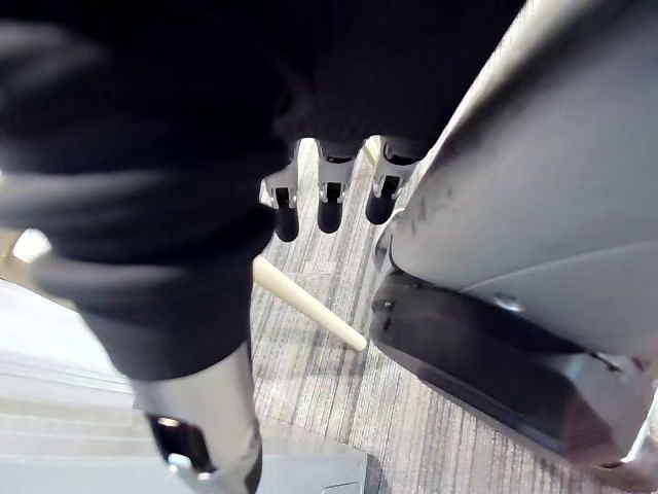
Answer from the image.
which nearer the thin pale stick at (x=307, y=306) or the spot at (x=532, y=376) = The spot at (x=532, y=376).
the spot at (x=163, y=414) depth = 7.0cm.
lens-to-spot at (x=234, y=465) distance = 8.6cm.
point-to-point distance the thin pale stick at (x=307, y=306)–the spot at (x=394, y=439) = 21.7cm.
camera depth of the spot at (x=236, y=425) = 8.1cm.
